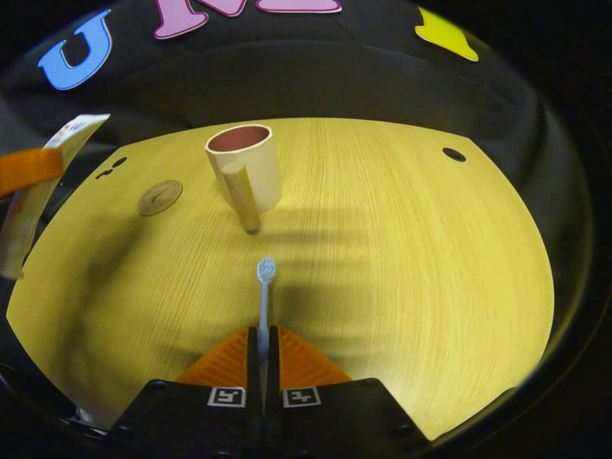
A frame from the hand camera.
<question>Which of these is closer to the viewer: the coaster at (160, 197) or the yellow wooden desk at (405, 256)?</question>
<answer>the yellow wooden desk</answer>
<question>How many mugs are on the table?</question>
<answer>There is one mug on the table.</answer>
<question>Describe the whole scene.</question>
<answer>A gripper with orange fingers holds a toothbrush over a light wooden table. A pale mug with a reddish-brown inside and a round coaster are on the table. Behind it is a dark backdrop with colourful letter shapes.</answer>
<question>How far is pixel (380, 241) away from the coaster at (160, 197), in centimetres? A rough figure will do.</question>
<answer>35 cm</answer>
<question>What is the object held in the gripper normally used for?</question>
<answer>Brushing teeth.</answer>
